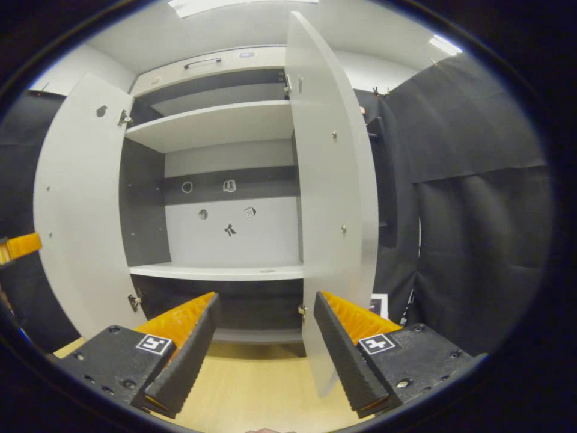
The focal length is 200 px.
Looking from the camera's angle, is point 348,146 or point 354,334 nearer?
point 354,334

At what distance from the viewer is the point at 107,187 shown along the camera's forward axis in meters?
0.323

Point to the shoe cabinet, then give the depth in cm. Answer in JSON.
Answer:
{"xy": [215, 126], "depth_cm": 46.0}

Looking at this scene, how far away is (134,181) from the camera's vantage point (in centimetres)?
44.0

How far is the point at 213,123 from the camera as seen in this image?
43.8 cm

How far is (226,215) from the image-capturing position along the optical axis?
660mm

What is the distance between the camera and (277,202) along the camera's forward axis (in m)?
0.667

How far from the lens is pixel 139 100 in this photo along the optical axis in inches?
14.18

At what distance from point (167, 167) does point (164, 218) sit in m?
0.229

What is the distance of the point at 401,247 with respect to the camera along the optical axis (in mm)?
974

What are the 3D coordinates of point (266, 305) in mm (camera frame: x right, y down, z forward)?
(-72, 371, 636)

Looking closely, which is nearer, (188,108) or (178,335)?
(178,335)

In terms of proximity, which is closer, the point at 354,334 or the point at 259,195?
the point at 354,334

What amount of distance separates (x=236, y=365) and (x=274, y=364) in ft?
0.430

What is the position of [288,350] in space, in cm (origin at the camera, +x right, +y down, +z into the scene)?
(1.9, 52.8, 52.5)

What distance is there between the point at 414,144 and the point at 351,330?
3.871 feet

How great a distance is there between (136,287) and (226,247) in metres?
0.362

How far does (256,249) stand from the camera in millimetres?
677
